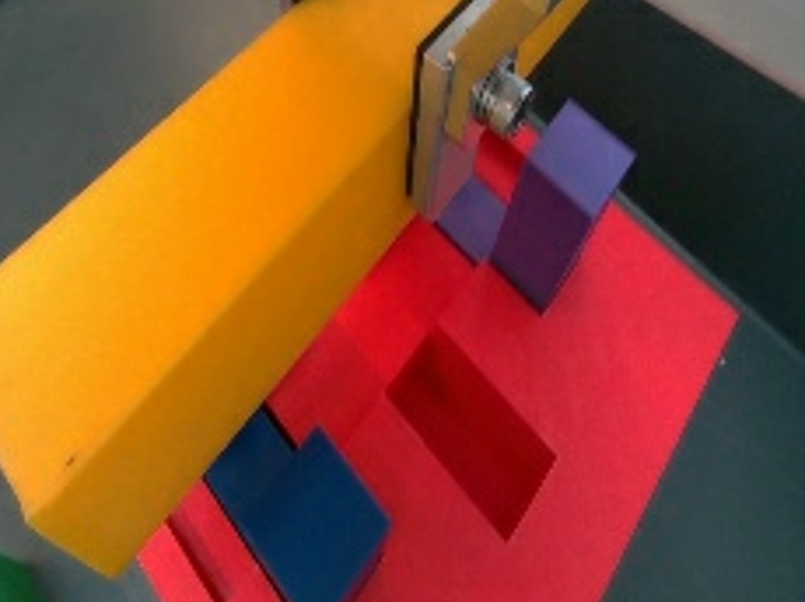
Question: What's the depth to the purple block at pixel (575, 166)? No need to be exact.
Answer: Close to 20 cm.

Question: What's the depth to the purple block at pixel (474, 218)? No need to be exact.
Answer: It's roughly 27 cm from the lens.

